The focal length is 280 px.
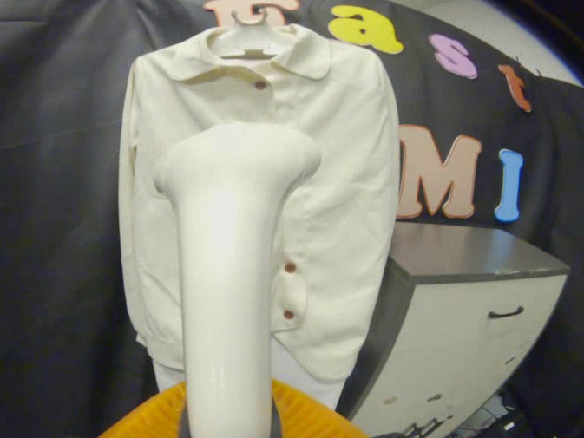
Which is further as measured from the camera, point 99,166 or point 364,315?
point 99,166

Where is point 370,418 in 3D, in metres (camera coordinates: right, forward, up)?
(0.203, 0.458, -0.476)

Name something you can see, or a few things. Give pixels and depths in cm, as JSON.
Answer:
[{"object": "cream plastic garment steamer", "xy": [228, 290], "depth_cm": 9.4}, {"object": "cream buttoned shirt", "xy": [340, 205], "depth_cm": 36.6}]

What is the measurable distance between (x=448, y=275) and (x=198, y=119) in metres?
0.44

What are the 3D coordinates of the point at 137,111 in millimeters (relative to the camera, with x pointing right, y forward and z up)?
(-217, 357, 199)

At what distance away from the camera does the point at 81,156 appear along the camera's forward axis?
0.44m

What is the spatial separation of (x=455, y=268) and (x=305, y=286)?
0.837 feet

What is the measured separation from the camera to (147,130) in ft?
1.16

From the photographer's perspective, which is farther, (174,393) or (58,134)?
(58,134)

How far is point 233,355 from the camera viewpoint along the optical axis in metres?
0.09

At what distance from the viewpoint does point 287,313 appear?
38.3 centimetres

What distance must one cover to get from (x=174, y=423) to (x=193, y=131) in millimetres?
379

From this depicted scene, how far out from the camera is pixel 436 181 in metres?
0.80

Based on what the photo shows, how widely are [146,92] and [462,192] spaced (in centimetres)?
90.3

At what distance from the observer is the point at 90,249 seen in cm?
45.8

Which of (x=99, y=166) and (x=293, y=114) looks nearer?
(x=293, y=114)

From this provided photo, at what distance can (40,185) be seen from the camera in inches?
14.20

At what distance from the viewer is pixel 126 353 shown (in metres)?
0.52
